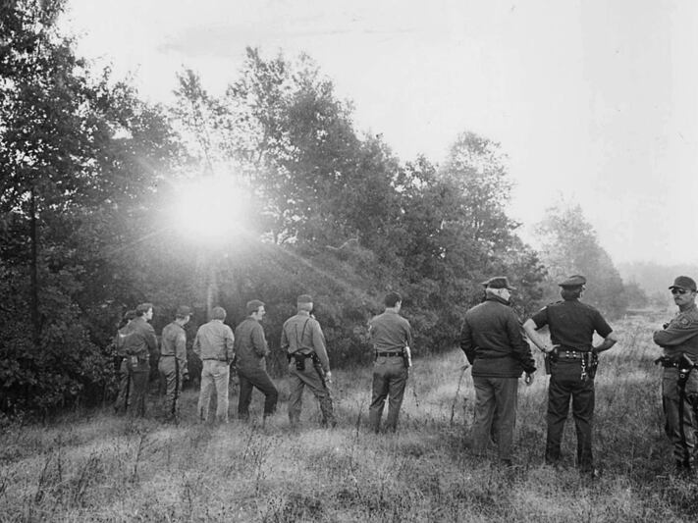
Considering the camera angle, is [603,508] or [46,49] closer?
[603,508]

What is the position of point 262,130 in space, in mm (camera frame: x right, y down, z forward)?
(-3302, -5053, 18575)

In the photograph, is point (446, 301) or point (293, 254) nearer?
point (293, 254)

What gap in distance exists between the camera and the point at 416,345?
20.8 metres

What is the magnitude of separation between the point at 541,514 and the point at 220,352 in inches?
228

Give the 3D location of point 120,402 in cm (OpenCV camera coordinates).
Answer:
(-475, 294, 1016)

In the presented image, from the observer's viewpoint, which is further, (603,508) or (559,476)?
(559,476)

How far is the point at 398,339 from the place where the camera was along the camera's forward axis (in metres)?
7.37

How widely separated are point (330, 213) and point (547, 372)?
13.0 metres

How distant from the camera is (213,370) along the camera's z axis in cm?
847

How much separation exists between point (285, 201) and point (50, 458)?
42.9ft

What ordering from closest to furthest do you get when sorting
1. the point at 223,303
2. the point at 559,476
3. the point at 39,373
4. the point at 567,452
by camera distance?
1. the point at 559,476
2. the point at 567,452
3. the point at 39,373
4. the point at 223,303

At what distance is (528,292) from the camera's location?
27815 mm

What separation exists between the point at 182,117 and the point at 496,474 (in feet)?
56.6

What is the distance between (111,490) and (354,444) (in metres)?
2.89

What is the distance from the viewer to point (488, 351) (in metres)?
5.92

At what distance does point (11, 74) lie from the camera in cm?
1094

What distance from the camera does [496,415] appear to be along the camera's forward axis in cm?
661

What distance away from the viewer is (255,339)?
27.7 feet

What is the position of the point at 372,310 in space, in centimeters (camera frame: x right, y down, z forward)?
(89, 182, 1794)

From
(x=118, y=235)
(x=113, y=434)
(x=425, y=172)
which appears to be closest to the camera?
(x=113, y=434)

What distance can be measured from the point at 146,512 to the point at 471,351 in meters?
4.00

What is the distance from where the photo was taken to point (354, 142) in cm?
1903
